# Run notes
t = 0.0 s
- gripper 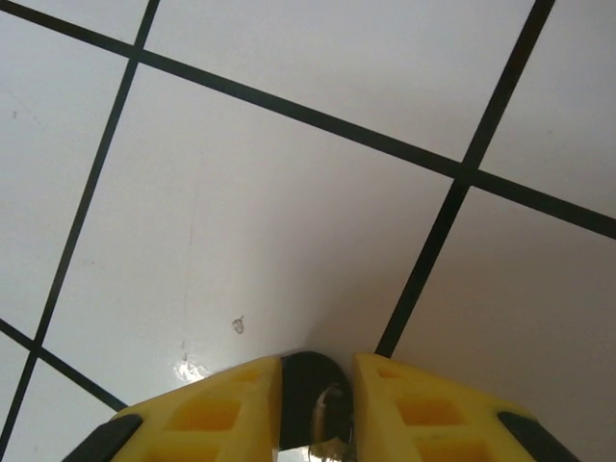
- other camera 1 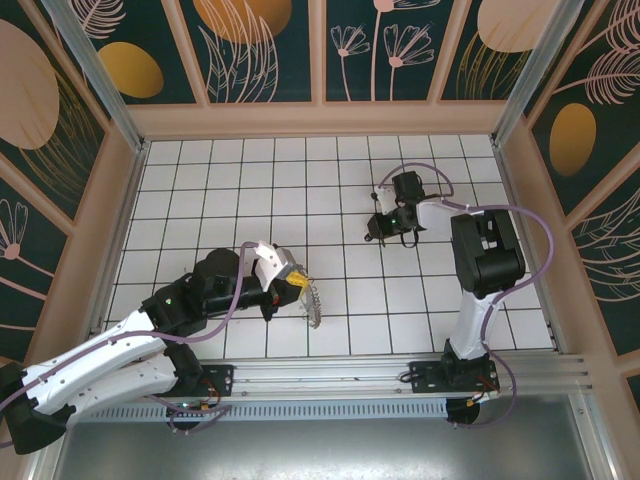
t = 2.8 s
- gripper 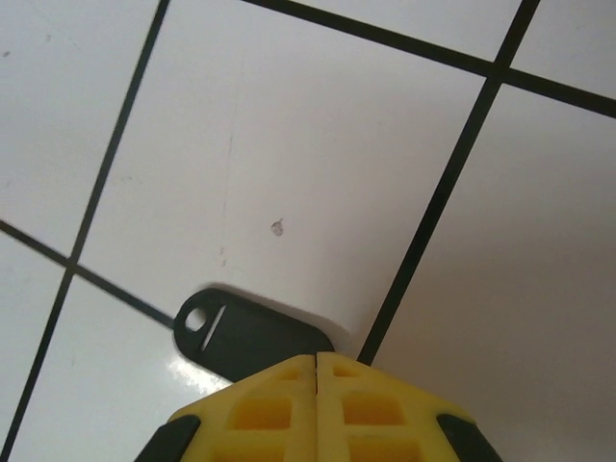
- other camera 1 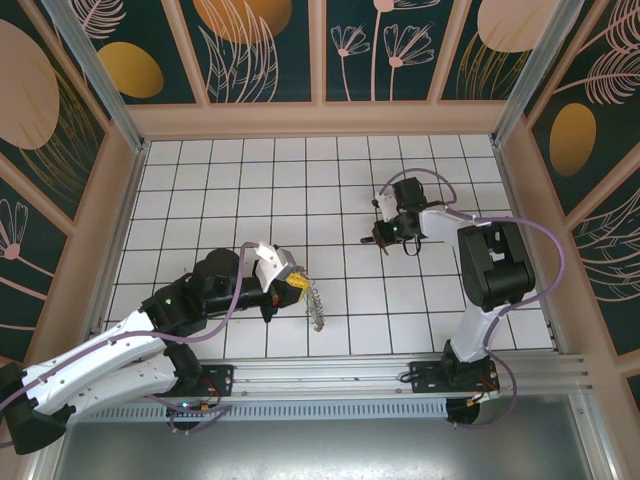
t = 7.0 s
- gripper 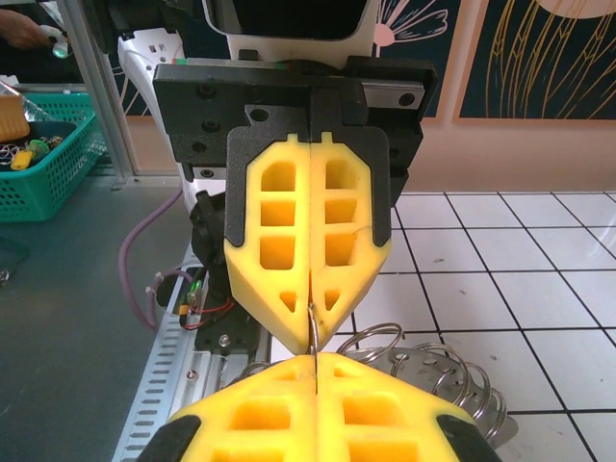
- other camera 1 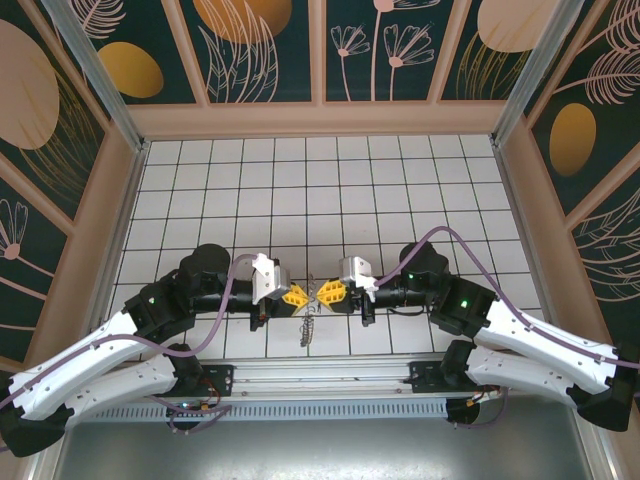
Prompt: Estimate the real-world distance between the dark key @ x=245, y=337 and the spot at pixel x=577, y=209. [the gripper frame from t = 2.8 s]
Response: 92 mm

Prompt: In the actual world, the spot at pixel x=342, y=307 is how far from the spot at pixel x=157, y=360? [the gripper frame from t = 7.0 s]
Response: 371 mm

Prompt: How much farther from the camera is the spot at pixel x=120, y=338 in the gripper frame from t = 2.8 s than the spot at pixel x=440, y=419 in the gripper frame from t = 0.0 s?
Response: 52 mm

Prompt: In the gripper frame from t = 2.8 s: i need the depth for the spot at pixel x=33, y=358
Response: 133 mm

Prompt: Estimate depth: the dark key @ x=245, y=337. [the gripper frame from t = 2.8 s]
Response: 110 mm

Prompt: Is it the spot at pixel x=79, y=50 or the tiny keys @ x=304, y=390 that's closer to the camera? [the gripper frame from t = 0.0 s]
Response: the tiny keys @ x=304, y=390

